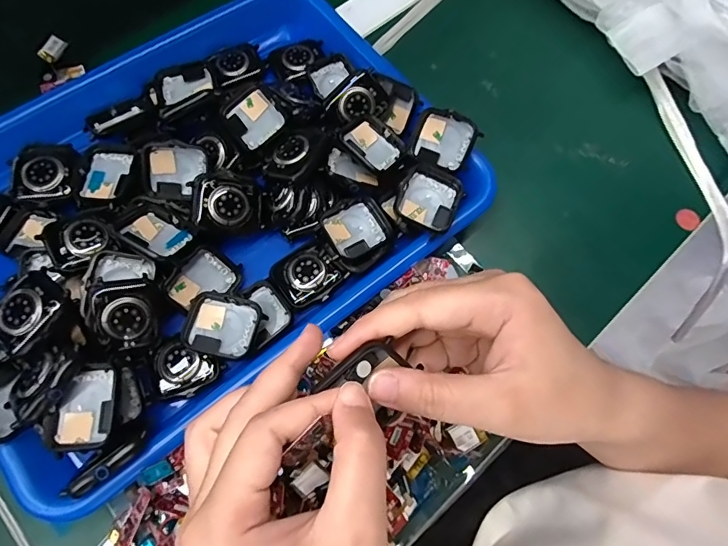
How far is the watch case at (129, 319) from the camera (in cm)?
25.8
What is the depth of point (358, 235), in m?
0.287
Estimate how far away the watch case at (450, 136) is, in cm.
30.9
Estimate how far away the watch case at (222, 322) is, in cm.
27.3
